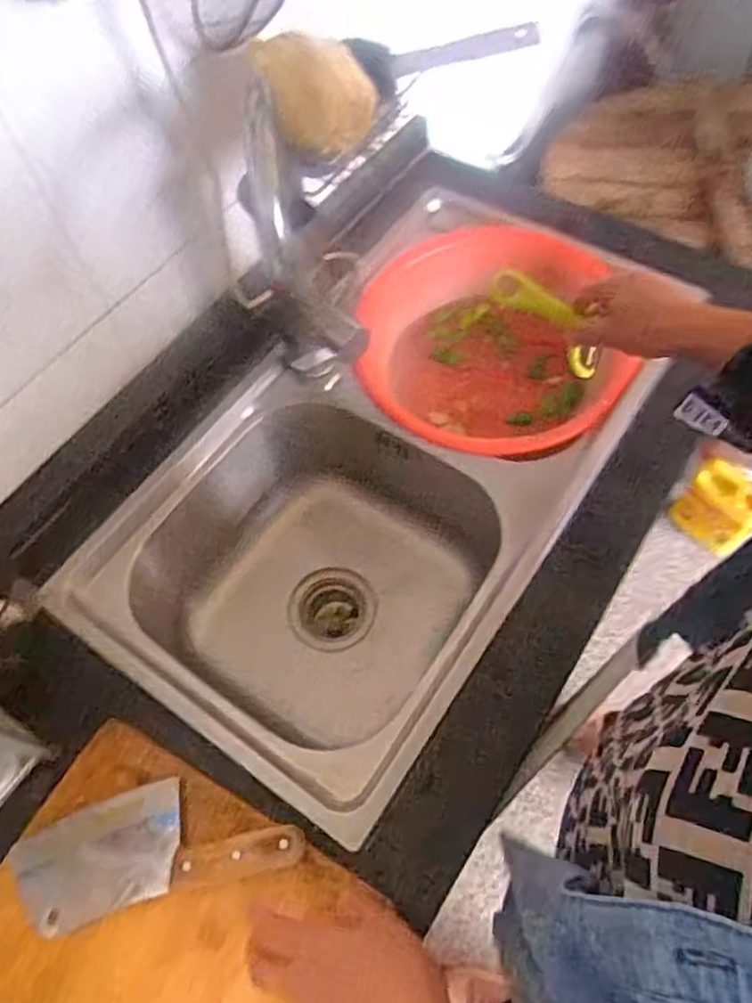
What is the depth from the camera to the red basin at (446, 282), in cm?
87.1
